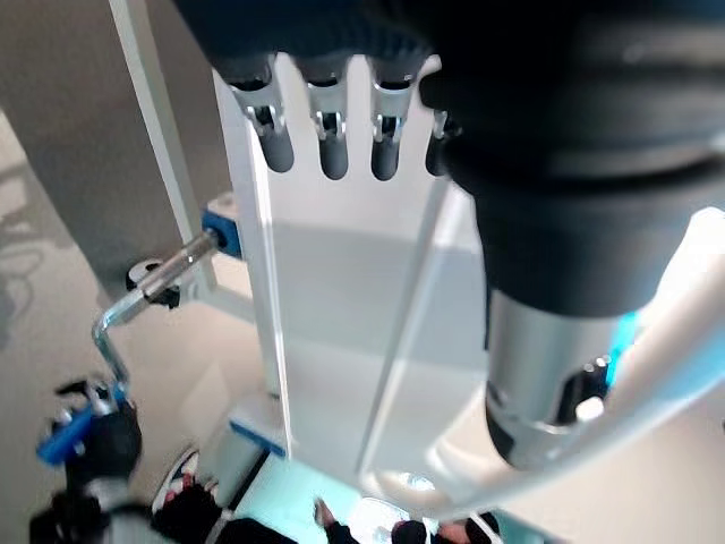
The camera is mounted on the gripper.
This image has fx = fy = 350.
farther from lens, pixel (110, 264) or pixel (58, 159): Pixel (110, 264)
camera-to-pixel (105, 459) distance: 13 in
estimated depth of pixel (59, 297): 23 in
